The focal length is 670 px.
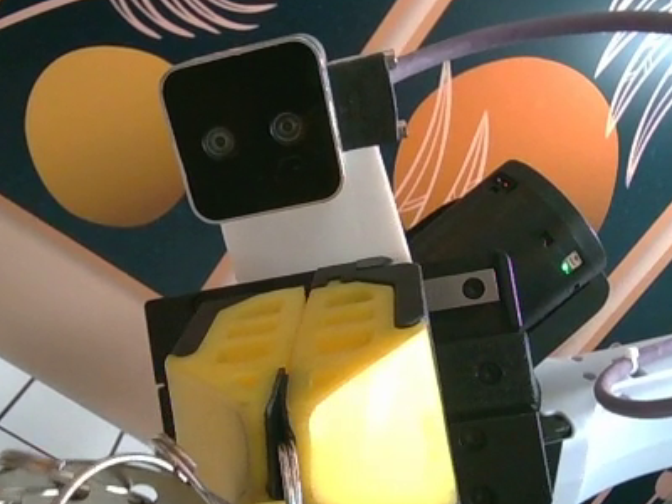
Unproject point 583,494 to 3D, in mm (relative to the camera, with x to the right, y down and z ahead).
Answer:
(114, 112, 307)

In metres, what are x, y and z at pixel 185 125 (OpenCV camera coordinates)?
(-0.039, -0.033, 0.173)

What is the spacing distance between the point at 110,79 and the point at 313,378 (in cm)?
60.5

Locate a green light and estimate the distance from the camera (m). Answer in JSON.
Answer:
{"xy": [568, 257], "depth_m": 0.247}

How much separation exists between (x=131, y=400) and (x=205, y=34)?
38.6 centimetres

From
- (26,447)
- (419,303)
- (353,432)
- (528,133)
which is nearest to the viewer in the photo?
(353,432)

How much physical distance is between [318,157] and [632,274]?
64.2cm

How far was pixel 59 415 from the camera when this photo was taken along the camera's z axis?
0.590m

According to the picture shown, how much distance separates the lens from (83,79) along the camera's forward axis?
0.639 meters

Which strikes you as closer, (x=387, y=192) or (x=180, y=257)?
(x=387, y=192)

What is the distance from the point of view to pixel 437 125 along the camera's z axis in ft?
2.215

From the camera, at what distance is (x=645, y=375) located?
0.327 metres

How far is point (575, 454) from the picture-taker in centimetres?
29.0

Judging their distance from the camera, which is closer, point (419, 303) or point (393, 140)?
point (419, 303)

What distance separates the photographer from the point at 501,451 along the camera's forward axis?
169 millimetres

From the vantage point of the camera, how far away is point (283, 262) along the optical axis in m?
0.193

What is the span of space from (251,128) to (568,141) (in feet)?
1.900

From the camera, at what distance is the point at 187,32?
2.090 feet
